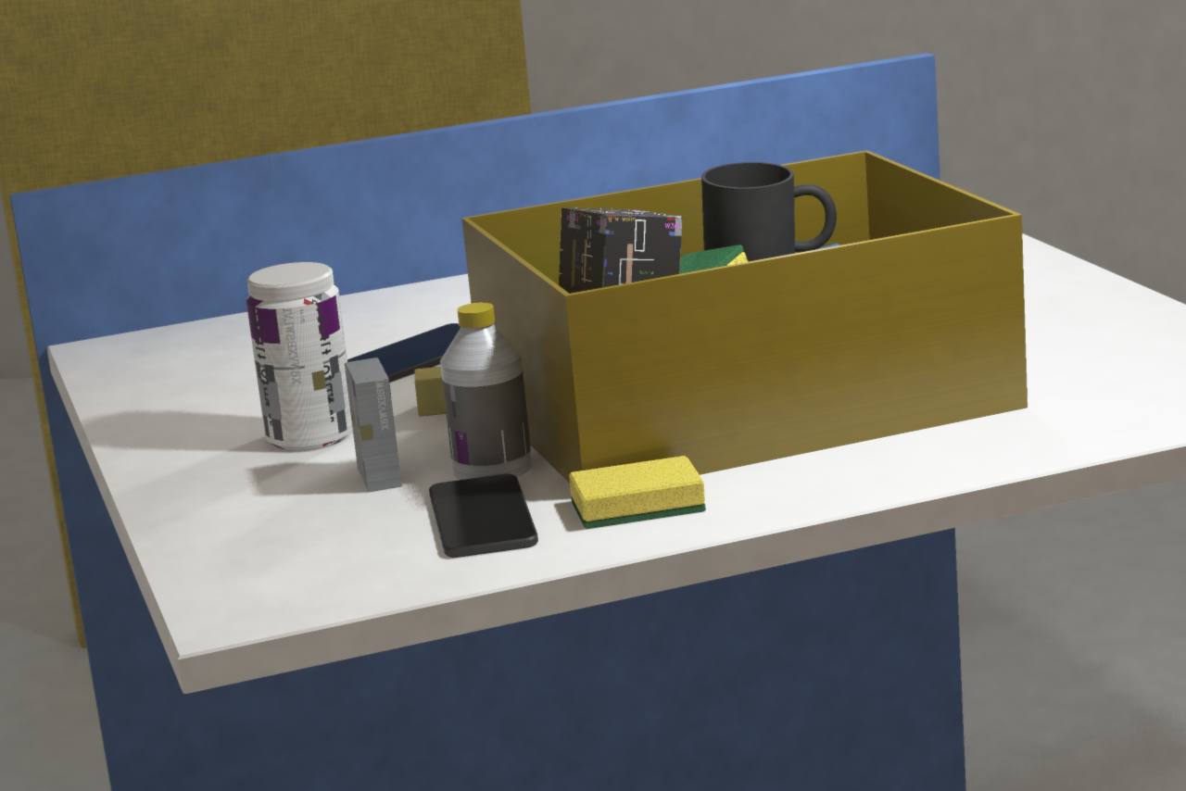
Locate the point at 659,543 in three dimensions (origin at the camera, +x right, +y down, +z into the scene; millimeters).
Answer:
(50, 112, 1792)

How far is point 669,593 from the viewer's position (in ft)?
9.090

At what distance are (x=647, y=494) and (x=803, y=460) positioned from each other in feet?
0.551

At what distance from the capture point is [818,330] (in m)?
1.922

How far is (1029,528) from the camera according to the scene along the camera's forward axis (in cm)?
407.0

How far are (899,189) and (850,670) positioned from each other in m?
0.889

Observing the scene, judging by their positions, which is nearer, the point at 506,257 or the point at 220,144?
the point at 506,257

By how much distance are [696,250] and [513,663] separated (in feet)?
2.374

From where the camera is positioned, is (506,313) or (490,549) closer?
(490,549)

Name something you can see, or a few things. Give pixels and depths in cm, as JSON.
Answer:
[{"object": "phone", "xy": [482, 516], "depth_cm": 185.5}, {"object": "bottle", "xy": [485, 398], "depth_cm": 192.7}]

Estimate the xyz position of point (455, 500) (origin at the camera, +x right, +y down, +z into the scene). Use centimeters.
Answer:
(-11.1, 8.5, 189.4)

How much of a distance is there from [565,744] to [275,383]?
881 mm

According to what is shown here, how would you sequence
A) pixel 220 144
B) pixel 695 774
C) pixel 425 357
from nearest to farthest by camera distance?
pixel 425 357 < pixel 695 774 < pixel 220 144

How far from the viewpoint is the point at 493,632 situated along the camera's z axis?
2711mm

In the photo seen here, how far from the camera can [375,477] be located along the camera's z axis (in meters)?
1.951

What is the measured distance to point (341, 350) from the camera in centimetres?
206.3

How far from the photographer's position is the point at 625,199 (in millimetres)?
2156

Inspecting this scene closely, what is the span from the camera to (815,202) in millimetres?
2219
